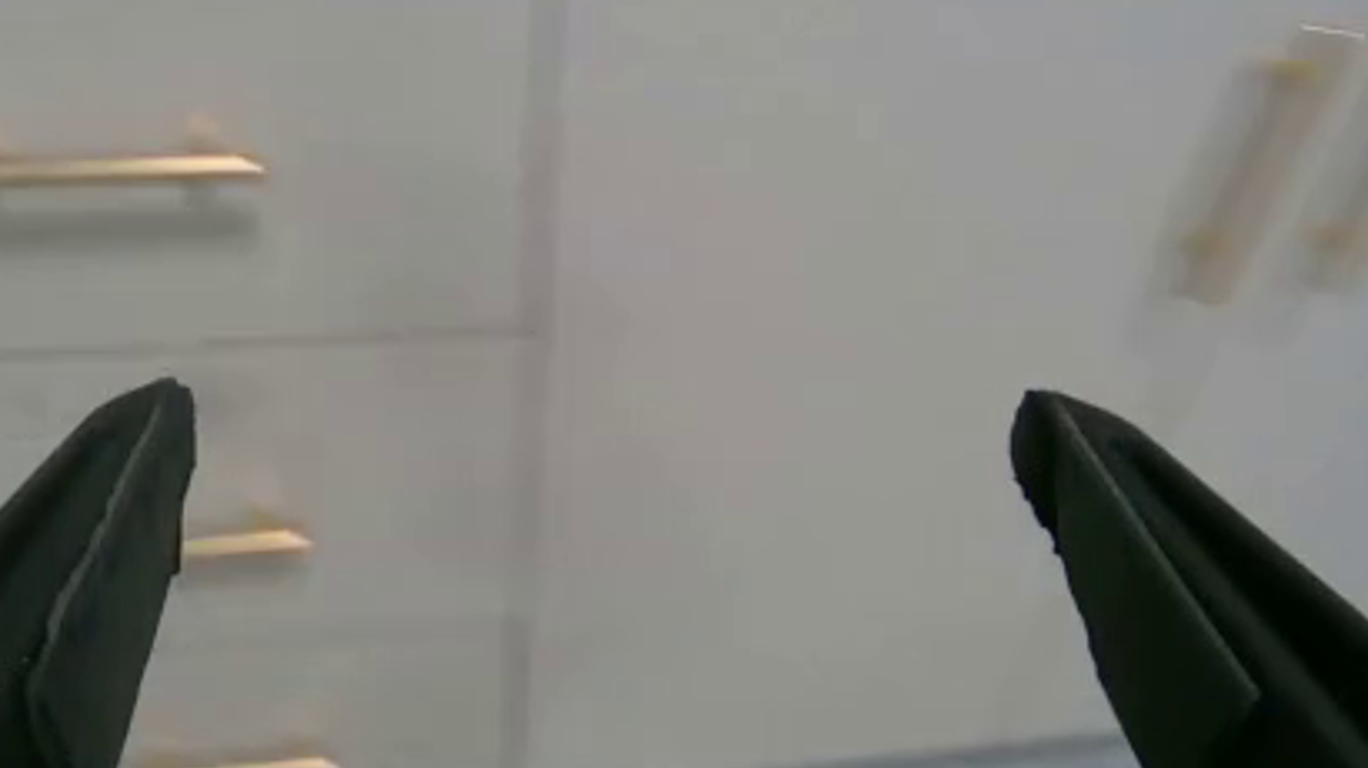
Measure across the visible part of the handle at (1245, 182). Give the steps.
Physical span ≈ 15.6 cm
Edge pixels: (1188, 294), (1325, 27)
Apparent span = √((1325 - 1188)² + (294 - 27)²) = 300 px
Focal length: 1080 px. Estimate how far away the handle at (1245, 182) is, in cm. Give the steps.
Distance = focal length × physical span / apparent span = 1080 × 15.6 / 300 = 56.2 cm
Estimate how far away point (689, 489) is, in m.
0.675
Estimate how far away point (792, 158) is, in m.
0.531
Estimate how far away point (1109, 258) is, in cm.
60.9
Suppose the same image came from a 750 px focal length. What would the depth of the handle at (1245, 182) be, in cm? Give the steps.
Distance = focal length × physical span / apparent span = 750 × 15.6 / 300 = 39.0 cm
